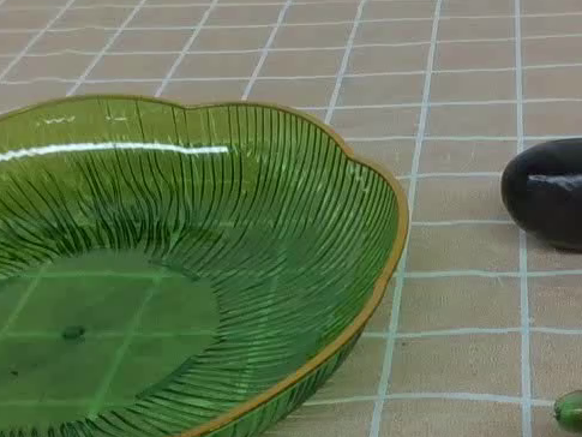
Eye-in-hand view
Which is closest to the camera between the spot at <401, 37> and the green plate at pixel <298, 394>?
the green plate at pixel <298, 394>
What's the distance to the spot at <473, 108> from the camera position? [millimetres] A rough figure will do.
approx. 553 mm
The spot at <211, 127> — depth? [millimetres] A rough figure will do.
approx. 471 mm
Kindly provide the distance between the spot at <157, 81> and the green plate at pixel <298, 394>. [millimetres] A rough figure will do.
approx. 335 mm
